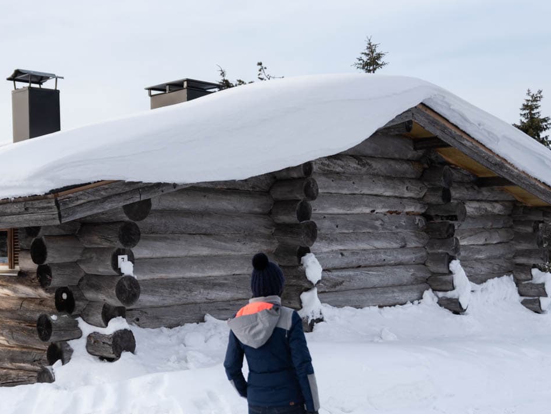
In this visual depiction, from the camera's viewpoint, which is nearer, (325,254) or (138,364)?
(138,364)

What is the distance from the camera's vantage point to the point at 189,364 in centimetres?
760

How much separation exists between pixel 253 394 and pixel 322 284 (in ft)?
17.4

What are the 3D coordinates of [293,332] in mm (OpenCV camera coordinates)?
(103, 735, 4486)

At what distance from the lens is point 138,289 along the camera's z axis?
7.43 m

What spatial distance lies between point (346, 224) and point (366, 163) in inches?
36.9

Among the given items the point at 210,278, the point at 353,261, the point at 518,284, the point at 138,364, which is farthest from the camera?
the point at 518,284

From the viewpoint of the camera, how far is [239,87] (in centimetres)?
966

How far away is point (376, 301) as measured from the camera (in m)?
10.5

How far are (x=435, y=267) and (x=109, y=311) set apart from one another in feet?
18.1

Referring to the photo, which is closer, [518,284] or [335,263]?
[335,263]

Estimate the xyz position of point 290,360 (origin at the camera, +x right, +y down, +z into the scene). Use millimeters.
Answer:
(90, 906, 4509)

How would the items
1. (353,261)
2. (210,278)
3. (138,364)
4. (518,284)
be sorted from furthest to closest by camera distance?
(518,284) > (353,261) > (210,278) > (138,364)

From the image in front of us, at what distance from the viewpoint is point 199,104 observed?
28.2 feet

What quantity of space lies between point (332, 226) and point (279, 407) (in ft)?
18.7

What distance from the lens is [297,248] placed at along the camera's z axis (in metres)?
9.17

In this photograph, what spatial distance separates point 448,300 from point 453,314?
213mm

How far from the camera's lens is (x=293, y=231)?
30.0 ft

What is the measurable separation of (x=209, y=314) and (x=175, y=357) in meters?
0.99

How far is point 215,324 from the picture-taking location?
27.7 ft

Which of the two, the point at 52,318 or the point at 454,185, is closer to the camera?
the point at 52,318

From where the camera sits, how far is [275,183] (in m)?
9.26

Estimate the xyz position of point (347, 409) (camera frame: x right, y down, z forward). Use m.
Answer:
(0.69, 1.96, 7.40)
